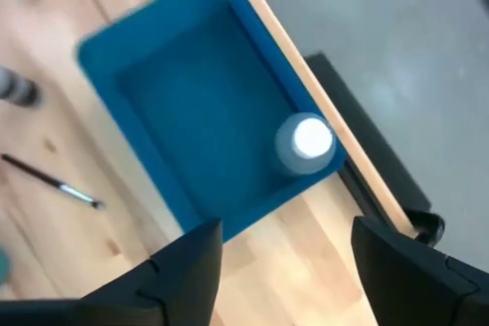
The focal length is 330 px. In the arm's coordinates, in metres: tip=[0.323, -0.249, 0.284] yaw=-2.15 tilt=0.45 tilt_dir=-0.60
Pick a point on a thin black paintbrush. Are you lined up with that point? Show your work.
Thin black paintbrush: pixel (59, 185)
Spot straight below the gripper: (270, 215)
Error right in the picture ≈ -0.250 m
Error up in the picture ≈ 0.036 m
Picture right, in the arm's axes = (cos(yaw), sin(yaw)) = (cos(-2.15), sin(-2.15)) = (-0.547, -0.837)
Picture up, in the arm's axes = (-sin(yaw), cos(yaw)) = (0.837, -0.547)
Move = error right * picture right + error up * picture up = -0.250 * (-0.547, -0.837) + 0.036 * (0.837, -0.547) = (0.167, 0.190) m
Target = tip + move = (0.323, -0.249) + (0.167, 0.190) = (0.490, -0.059) m
Length of the move = sqrt(0.167^2 + 0.190^2) = 0.253 m
Lined up (within 0.02 m)? 0.253 >= 0.02, so no
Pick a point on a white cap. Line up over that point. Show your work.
White cap: pixel (313, 138)
Spot straight below the gripper: (270, 215)
Error right in the picture ≈ 0.027 m
Error up in the picture ≈ 0.059 m
Picture right, in the arm's axes = (cos(yaw), sin(yaw)) = (cos(-2.15), sin(-2.15)) = (-0.547, -0.837)
Picture up, in the arm's axes = (-sin(yaw), cos(yaw)) = (0.837, -0.547)
Move = error right * picture right + error up * picture up = 0.027 * (-0.547, -0.837) + 0.059 * (0.837, -0.547) = (0.035, -0.055) m
Target = tip + move = (0.323, -0.249) + (0.035, -0.055) = (0.358, -0.304) m
Length of the move = sqrt(0.035^2 + (-0.055)^2) = 0.065 m
Lined up to begin with (within 0.02 m)? 0.065 >= 0.02, so no
